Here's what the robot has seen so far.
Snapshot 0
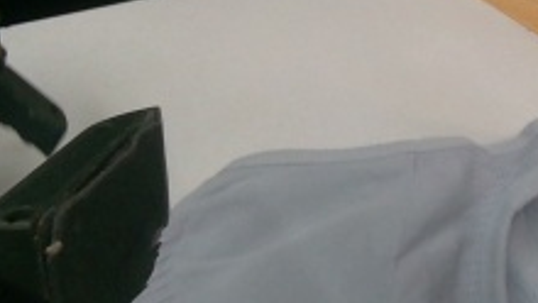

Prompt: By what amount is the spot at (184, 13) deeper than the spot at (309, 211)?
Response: 20.8 centimetres behind.

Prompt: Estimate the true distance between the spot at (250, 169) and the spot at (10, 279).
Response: roughly 19.6 centimetres

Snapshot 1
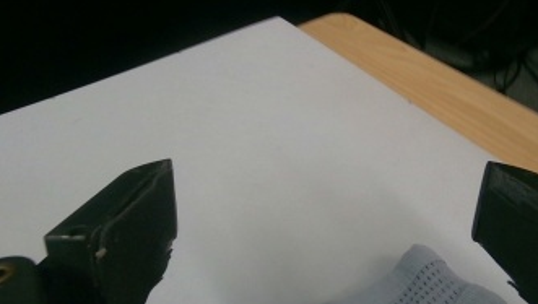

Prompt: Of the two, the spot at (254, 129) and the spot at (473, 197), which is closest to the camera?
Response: The spot at (473, 197), it seems.

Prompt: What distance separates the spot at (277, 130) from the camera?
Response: Close to 27.6 centimetres.

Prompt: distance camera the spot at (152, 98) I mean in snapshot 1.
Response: 31.5 centimetres or so.

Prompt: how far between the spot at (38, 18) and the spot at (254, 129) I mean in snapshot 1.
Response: I'd say 47.0 centimetres.

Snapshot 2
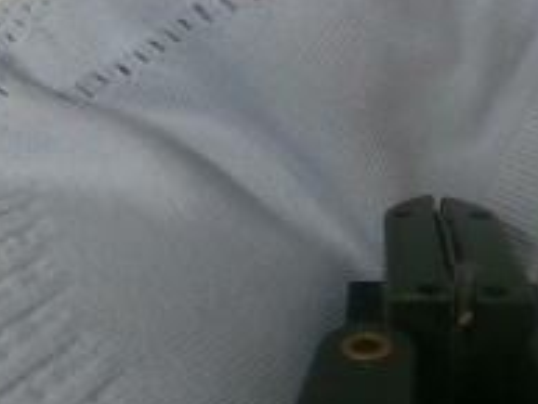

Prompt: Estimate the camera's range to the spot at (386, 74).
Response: Roughly 11.3 centimetres from the viewpoint.

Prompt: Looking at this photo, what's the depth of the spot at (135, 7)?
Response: Approximately 14.0 centimetres.

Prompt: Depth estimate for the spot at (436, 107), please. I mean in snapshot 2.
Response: Maybe 11.1 centimetres.

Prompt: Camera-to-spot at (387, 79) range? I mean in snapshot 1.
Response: Roughly 34.6 centimetres from the viewpoint.

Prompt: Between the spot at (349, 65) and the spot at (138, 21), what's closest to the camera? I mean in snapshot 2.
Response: It looks like the spot at (349, 65) is nearer.

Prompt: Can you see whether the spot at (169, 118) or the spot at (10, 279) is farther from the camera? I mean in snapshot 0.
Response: Farther: the spot at (169, 118)

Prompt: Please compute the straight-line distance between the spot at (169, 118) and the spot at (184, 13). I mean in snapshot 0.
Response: About 13.4 centimetres.

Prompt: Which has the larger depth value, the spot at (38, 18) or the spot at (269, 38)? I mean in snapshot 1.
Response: I think the spot at (38, 18).

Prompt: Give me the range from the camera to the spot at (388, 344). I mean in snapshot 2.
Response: Maybe 6.8 centimetres.

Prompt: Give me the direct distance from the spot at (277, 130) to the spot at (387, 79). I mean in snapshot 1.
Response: Best guess: 14.3 centimetres.

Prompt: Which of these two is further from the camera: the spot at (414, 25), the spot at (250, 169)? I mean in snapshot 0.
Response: That's the spot at (414, 25).

